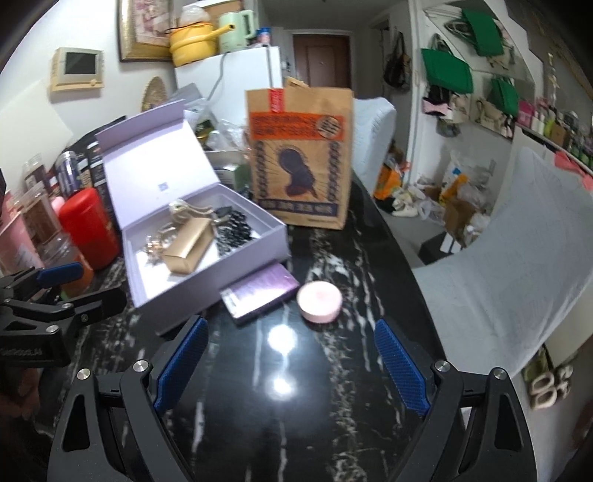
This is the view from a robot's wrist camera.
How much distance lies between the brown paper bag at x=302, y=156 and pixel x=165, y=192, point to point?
around 0.274 m
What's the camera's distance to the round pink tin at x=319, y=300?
around 0.254 m
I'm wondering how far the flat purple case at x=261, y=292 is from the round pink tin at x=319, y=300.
around 0.072 m
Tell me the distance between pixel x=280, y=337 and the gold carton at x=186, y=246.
around 0.193 m
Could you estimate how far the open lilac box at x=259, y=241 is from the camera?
around 0.290 m
